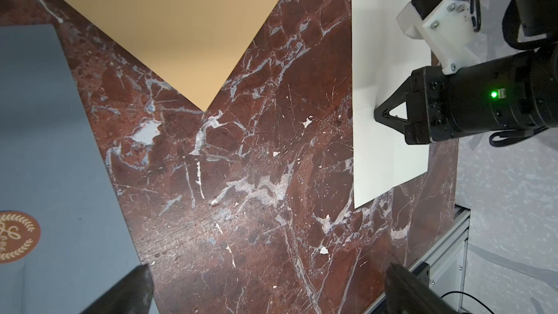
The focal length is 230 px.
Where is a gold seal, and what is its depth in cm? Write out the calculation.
Position in the image: (5, 235)
Edge pixels: (1, 212), (6, 262)
Apparent size = √((6 − 1)² + (262 − 212)²) = 50 px
Real size ≈ 3.0 cm
Depth = focal length × real size ÷ apparent size = 230 × 3.0 ÷ 50 = 13.8 cm
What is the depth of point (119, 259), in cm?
17.5
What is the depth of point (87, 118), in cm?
15.3
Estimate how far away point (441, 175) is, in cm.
46.4
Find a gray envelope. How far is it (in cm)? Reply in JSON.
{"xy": [18, 150], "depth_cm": 13.8}
